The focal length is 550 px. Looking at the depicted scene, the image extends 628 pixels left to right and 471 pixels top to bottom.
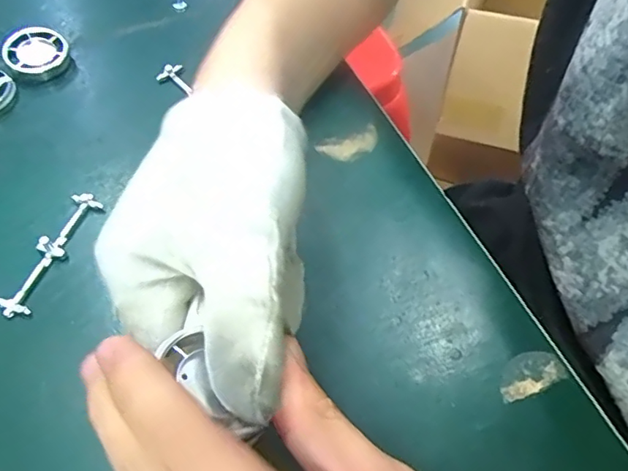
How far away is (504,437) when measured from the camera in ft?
0.729

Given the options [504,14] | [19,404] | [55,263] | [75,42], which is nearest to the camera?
[19,404]

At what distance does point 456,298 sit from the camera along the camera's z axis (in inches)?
10.20

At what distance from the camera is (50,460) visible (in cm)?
21.1

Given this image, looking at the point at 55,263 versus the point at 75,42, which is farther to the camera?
the point at 75,42

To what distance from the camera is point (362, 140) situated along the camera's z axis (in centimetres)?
31.1

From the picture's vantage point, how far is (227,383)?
0.155 meters

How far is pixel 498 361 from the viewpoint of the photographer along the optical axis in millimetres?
242

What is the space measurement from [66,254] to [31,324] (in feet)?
0.123

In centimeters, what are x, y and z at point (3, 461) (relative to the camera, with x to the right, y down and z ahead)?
(-12.6, 9.2, 21.3)

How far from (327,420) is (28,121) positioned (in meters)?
0.264

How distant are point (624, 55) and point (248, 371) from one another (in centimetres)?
19.1

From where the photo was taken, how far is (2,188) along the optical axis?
28.2 cm

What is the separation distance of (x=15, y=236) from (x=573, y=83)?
0.902 ft

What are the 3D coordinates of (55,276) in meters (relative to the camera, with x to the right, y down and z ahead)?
(-0.124, 0.020, 0.255)

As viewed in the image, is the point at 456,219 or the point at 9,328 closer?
the point at 9,328

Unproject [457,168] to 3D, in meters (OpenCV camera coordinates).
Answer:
(0.320, -0.150, 1.254)

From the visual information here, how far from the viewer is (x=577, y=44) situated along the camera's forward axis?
9.74 inches

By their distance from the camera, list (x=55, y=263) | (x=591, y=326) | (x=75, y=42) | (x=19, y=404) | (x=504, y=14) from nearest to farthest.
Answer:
(x=19, y=404)
(x=55, y=263)
(x=591, y=326)
(x=75, y=42)
(x=504, y=14)

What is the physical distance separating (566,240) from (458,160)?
100.7 centimetres

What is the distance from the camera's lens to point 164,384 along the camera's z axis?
13.7 cm

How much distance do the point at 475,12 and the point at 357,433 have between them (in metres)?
0.916
